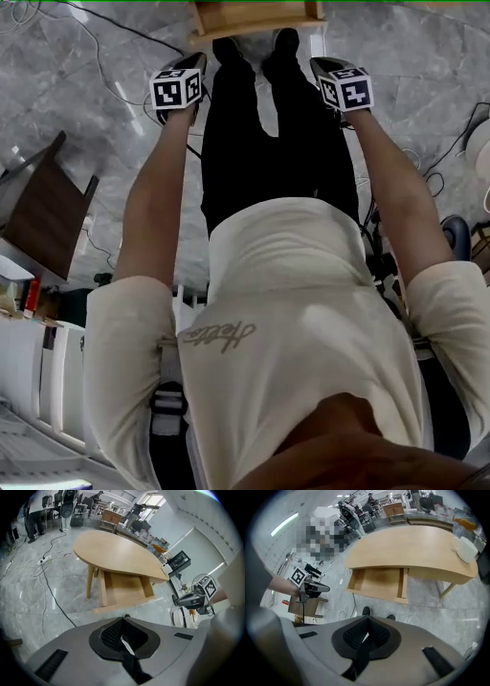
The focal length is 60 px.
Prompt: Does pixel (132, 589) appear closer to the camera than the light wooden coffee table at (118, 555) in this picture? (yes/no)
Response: No

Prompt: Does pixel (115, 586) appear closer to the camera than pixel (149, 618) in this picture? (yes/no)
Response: Yes

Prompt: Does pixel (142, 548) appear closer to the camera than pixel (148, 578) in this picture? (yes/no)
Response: No

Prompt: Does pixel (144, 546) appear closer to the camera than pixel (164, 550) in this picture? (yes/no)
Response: No

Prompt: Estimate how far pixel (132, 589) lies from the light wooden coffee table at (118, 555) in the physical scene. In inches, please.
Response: Approx. 9.4 inches

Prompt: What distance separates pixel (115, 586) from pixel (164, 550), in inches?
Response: Approx. 96.9 inches

